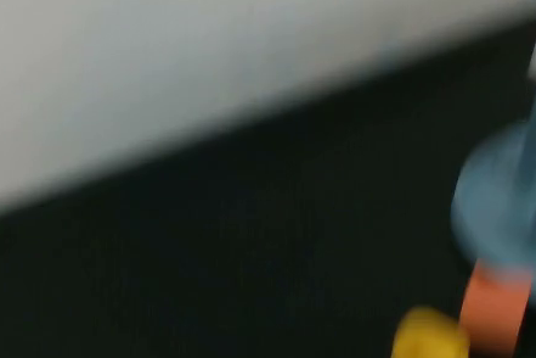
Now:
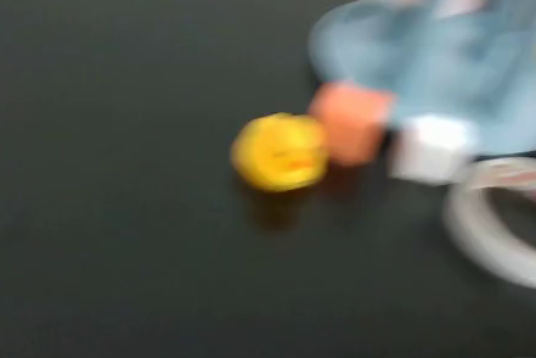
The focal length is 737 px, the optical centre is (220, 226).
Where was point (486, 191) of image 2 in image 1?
out of view
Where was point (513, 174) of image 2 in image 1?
out of view
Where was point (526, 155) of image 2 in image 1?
out of view
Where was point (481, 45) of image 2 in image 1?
out of view
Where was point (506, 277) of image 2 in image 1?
out of view
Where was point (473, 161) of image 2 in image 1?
out of view
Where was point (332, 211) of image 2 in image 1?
out of view
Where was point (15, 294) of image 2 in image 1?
out of view
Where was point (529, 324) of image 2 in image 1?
out of view
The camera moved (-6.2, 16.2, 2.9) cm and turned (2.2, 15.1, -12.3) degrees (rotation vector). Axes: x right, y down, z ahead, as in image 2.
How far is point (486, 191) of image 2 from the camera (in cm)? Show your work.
Same point in image 1: out of view, so can't triangulate
Depth ≈ 48.0 cm
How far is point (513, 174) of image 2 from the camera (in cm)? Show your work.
Same point in image 1: out of view, so can't triangulate
Depth ≈ 48.1 cm
